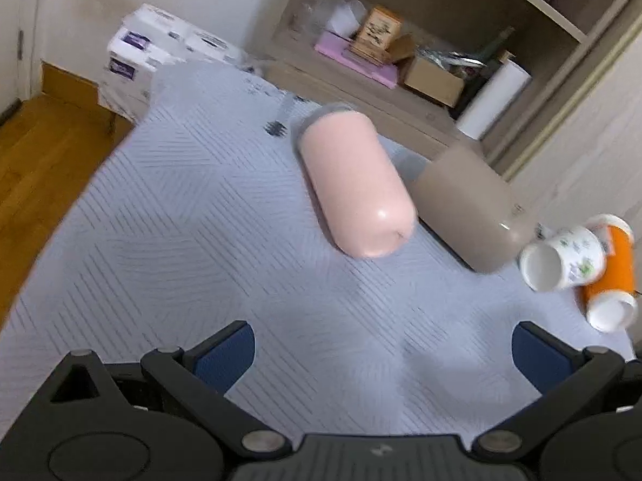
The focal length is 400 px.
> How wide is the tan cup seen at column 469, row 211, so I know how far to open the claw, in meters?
roughly 0.074 m
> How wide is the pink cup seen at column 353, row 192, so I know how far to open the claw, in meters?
roughly 0.063 m
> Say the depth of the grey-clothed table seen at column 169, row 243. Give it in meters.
It's roughly 0.218 m from the lens.
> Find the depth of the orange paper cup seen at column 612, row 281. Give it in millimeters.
Roughly 406 mm.
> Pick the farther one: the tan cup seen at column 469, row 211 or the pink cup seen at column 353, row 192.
The tan cup, it's more distant.
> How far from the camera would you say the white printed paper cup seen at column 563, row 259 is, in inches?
Its depth is about 14.4 in.
